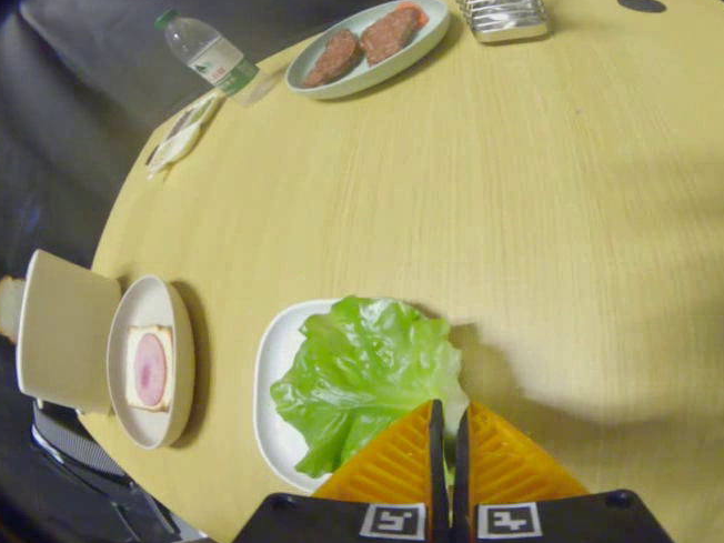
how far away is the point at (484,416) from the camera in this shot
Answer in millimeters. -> 124 mm
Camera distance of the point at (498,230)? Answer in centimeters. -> 21.2 cm
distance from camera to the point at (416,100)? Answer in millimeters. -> 299 mm
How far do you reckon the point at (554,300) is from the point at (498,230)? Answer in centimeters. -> 6.2 cm
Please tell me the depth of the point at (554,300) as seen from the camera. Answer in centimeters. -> 17.9 cm
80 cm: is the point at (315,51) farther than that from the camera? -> no
